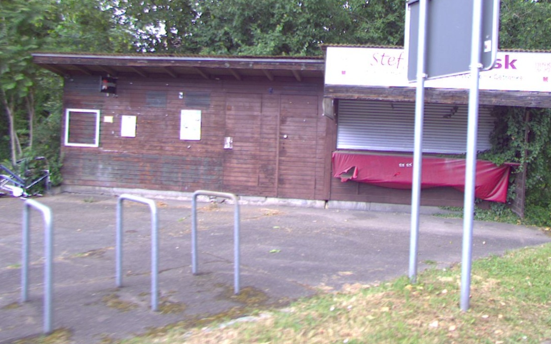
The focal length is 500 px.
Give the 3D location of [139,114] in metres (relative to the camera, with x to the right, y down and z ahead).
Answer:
(-2.86, -1.18, 10.72)

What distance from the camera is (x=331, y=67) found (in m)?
8.24

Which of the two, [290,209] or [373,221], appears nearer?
[373,221]

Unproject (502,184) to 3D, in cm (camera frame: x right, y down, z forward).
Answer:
(420, 22, 897)

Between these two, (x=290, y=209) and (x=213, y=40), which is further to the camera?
(x=213, y=40)

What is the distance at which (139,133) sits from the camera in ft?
35.2

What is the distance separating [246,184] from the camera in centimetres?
1029

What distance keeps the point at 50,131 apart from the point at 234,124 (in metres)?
4.34

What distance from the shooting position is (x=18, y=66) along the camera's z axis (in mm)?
10423

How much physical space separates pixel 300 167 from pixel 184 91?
9.47 feet

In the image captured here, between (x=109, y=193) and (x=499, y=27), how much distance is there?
9.00m

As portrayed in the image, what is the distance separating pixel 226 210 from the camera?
937 cm

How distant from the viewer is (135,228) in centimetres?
768

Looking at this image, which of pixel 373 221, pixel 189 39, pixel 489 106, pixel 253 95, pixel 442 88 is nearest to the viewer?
pixel 442 88

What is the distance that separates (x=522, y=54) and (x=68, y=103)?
29.8 feet

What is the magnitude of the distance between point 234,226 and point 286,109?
3118mm

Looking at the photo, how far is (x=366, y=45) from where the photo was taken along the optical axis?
26.6 ft

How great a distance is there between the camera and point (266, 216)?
8817 mm

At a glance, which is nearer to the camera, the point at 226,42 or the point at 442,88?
the point at 442,88

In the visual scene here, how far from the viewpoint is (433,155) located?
8917 millimetres

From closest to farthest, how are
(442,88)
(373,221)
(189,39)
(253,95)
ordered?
(442,88)
(373,221)
(253,95)
(189,39)

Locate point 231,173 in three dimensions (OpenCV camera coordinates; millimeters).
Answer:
(-899, 24, 10366)

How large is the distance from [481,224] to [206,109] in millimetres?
5794
